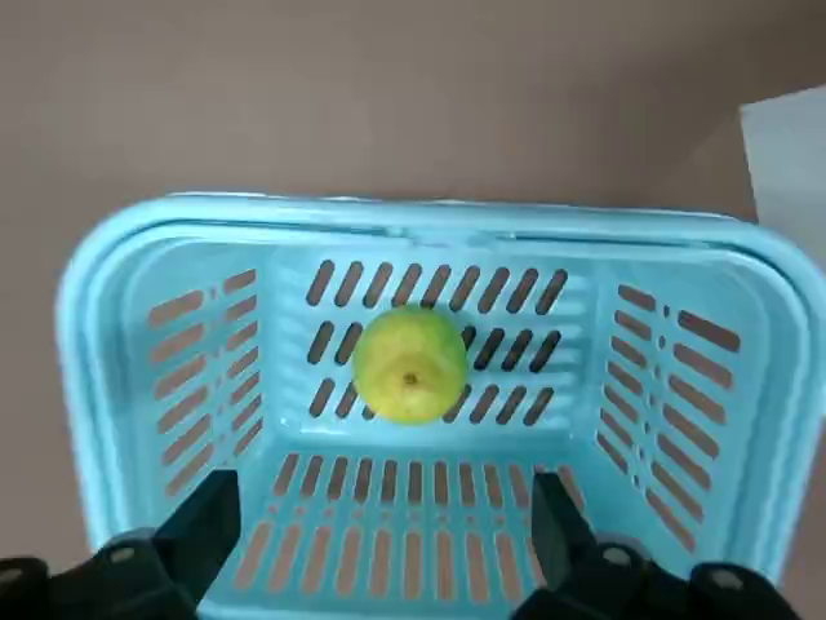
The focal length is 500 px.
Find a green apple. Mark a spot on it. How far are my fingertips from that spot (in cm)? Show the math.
Where the fingertips would meet: at (388, 479), depth ≈ 15.6 cm
Green apple: at (409, 363), depth ≈ 32.6 cm
Ahead = object depth - fingertip depth = 32.6 - 15.6 = 17.0 cm
Right of the fingertips ≈ 0.5 cm
Down from the fingertips ≈ -2.0 cm
Distance = √(ahead² + right² + down²) = √(17.0² + 0.5² + (-2.0)²) = 17.1 cm
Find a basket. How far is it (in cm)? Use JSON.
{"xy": [413, 217], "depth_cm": 19.3}
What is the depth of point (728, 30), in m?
0.33
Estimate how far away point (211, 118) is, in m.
0.35
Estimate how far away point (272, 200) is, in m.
0.19
